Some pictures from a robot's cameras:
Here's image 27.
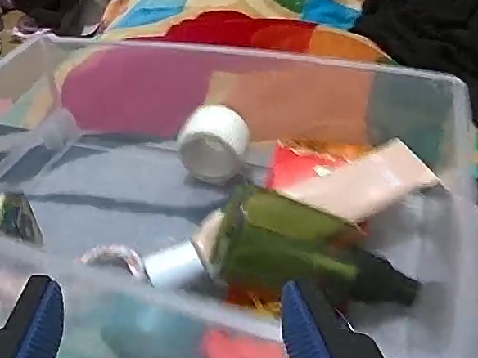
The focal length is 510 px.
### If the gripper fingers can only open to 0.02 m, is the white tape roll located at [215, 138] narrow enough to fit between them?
no

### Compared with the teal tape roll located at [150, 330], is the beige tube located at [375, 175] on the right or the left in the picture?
right

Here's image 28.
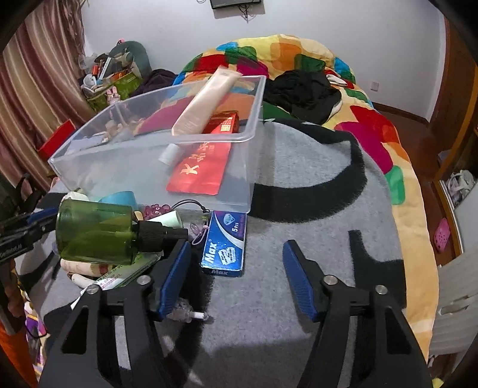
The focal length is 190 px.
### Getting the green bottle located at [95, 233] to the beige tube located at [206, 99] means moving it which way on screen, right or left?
right

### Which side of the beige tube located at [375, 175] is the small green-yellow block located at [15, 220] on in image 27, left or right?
left

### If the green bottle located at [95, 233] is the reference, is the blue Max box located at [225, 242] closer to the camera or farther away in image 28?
farther

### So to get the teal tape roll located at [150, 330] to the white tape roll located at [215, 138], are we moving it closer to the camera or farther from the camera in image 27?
farther

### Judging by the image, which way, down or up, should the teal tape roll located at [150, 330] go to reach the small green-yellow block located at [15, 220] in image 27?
up

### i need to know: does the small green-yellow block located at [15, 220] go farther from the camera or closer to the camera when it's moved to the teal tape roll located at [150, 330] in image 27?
closer

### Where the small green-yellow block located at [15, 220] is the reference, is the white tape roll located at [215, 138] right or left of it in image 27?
right

